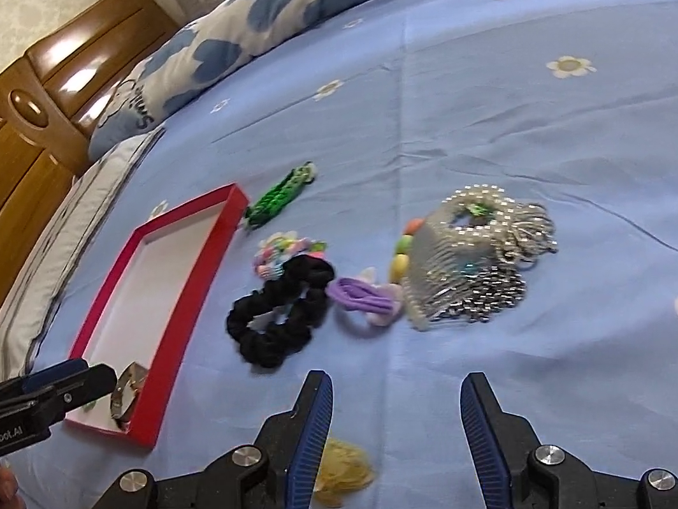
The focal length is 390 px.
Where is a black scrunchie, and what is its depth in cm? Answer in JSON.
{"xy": [306, 272], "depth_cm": 26.7}
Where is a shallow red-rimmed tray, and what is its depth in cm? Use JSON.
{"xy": [144, 313], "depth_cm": 36.9}
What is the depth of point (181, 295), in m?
0.305
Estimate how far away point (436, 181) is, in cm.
29.9
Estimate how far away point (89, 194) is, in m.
0.675
